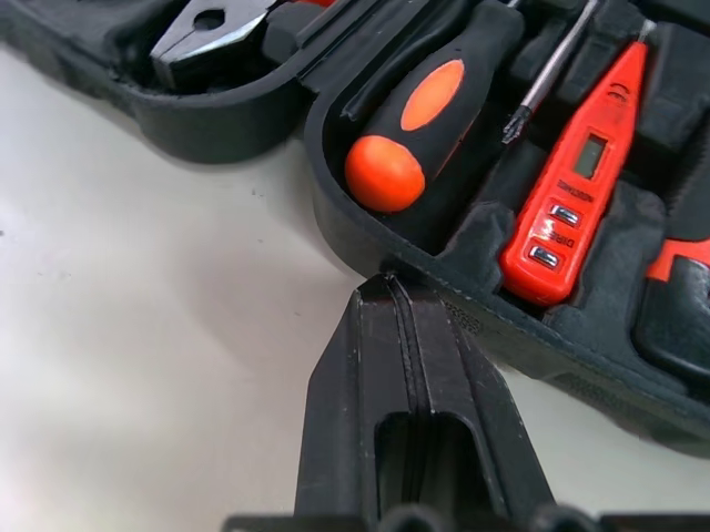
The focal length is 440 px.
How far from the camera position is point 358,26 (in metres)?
0.12

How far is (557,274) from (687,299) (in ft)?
0.10

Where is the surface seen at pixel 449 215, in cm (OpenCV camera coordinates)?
(2.6, -1.4, 11.8)

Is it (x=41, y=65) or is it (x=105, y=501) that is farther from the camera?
(x=41, y=65)

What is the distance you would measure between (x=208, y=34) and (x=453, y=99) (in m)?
0.06

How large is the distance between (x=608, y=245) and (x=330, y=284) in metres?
0.07

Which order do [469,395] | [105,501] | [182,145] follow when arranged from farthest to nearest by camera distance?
[182,145]
[105,501]
[469,395]

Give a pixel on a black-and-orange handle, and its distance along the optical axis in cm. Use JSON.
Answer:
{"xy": [427, 112], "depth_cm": 10.5}

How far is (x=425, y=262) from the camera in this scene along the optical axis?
9.1 cm

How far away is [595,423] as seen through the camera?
109 mm

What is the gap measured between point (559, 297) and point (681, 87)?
7.8 centimetres

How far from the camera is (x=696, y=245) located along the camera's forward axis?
0.10 m

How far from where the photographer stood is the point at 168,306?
0.347ft

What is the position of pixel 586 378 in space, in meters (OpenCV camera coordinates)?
(0.050, 0.024, 0.094)

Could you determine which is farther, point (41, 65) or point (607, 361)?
point (41, 65)

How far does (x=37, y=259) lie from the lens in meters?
0.11

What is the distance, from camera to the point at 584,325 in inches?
3.65

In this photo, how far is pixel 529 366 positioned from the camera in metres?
0.10
